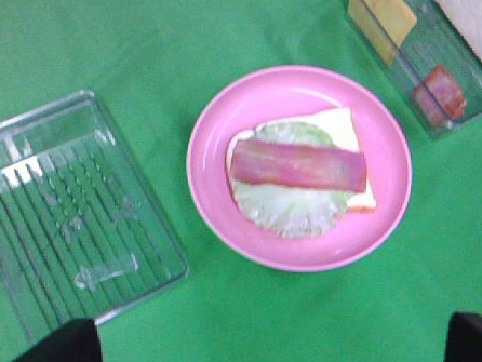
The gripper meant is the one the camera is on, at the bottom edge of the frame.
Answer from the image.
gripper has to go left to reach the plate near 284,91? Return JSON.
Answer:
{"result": false}
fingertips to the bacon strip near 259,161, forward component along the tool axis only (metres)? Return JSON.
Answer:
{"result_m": 0.378}
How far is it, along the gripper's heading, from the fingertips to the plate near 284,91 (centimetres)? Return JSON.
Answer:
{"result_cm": 44.4}
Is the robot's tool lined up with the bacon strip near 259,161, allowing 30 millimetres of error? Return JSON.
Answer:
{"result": false}
